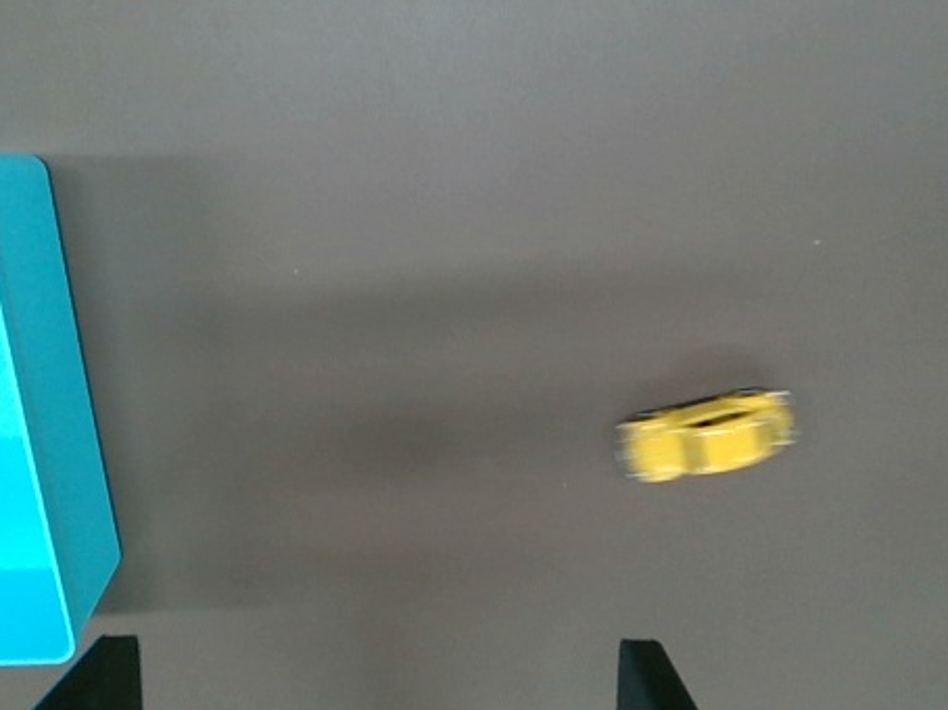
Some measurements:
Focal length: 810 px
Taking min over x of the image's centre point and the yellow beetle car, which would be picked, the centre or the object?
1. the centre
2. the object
1
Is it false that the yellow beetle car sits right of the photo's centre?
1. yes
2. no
2
